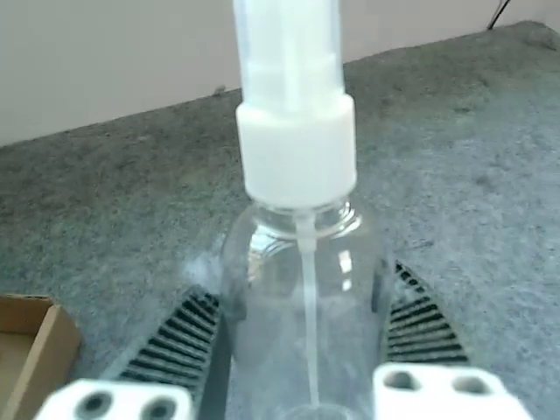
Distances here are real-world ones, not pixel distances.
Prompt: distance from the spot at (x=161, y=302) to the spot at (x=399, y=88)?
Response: 32.3 cm

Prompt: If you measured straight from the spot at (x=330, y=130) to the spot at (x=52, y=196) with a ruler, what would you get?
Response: 30.5 cm

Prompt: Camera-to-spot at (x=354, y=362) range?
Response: 9.1 cm

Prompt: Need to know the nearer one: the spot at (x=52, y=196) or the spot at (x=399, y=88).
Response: the spot at (x=52, y=196)

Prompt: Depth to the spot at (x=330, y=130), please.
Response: 6.9 cm

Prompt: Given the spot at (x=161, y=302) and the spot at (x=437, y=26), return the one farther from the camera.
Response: the spot at (x=437, y=26)

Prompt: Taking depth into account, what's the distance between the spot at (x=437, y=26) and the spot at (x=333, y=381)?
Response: 50.1 cm

